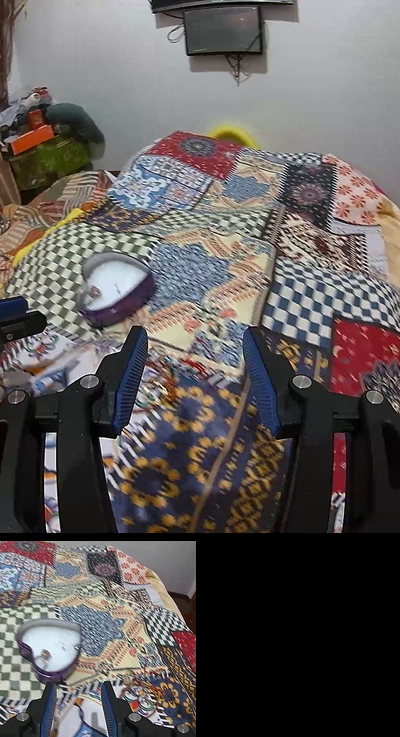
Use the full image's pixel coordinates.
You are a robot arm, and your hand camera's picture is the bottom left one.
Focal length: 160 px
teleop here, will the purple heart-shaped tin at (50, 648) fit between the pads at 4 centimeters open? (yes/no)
no

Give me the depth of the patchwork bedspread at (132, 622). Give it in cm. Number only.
28.8

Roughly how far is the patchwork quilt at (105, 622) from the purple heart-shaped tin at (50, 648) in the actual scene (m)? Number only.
0.137

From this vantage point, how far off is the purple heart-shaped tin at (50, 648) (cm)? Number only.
23.3

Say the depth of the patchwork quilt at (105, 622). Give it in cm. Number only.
31.9

